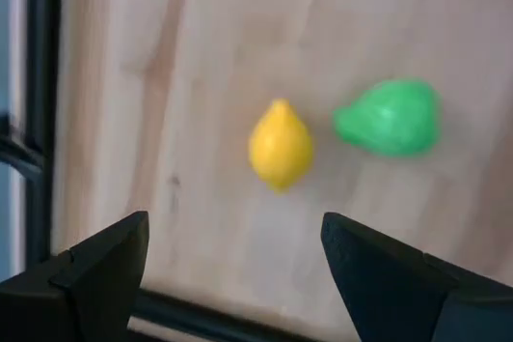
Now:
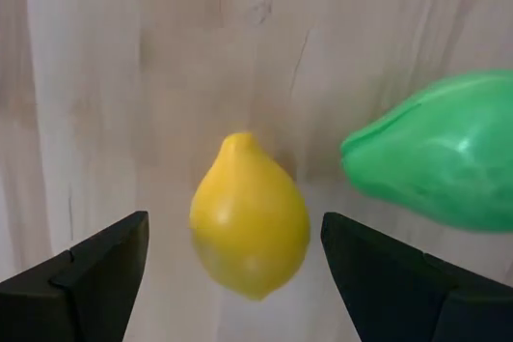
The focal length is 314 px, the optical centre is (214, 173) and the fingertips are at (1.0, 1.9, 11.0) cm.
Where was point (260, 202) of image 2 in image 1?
[290, 138]
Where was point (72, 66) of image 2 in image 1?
[197, 58]
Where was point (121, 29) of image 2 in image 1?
[227, 43]
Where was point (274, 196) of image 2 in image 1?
[297, 136]
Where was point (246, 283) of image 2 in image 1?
[276, 179]
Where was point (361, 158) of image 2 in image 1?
[344, 119]
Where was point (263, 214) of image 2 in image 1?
[291, 145]
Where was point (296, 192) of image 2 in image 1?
[308, 134]
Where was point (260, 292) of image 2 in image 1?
[282, 185]
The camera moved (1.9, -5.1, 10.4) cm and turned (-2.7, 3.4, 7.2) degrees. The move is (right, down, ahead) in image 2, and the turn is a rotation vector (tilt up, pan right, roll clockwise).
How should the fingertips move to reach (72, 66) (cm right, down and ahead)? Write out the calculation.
Same point in image 1: (197, 58)
Lens distortion: small
Corrected for the turn = (197, 58) rotated by (2.7, -3.4, -7.2) degrees = (162, 44)
Parallax in x = 162 − 72 = 90 px
Pixels from centre = 162 − 214 = -52 px
Depth = (focal length × move right − pixels from centre × move ahead) / parallax = (314 × 1.9 − (-52) × 10.4) / 90 = (596.6 − (-540.8)) / 90 = 1137.4 / 90 = 12.6 cm
Right of the camera = (x − centre x) × depth / focal length = (72 − 214) × 12.6 / 314 = -5.7 cm
Down from the camera = (y − centre y) × depth / focal length = (66 − 173) × 12.6 / 314 = -4.3 cm
From the fingertips = (right, down, depth) − fingertips = (-5.7, -4.3, 12.6) − (1.0, 1.9, 11.0) = (-6.7, -6.2, 1.6) cm
Would closing now pinch that exact spot? no
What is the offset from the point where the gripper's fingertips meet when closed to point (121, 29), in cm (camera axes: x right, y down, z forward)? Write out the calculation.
Same point in image 1: (227, 43)
Lens distortion: small
Corrected for the turn = (227, 43) rotated by (2.7, -3.4, -7.2) degrees = (191, 26)
Parallax in x = 191 − 121 = 70 px
Pixels from centre = 191 − 214 = -23 px
Depth = (focal length × move right − pixels from centre × move ahead) / parallax = (314 × 1.9 − (-23) × 10.4) / 70 = (596.6 − (-239.2)) / 70 = 835.8 / 70 = 11.9 cm
Right of the camera = (x − centre x) × depth / focal length = (121 − 214) × 11.9 / 314 = -3.5 cm
Down from the camera = (y − centre y) × depth / focal length = (29 − 173) × 11.9 / 314 = -5.5 cm
From the fingertips = (right, down, depth) − fingertips = (-3.5, -5.5, 11.9) − (1.0, 1.9, 11.0) = (-4.5, -7.4, 0.9) cm
Would closing now pinch that exact spot? no
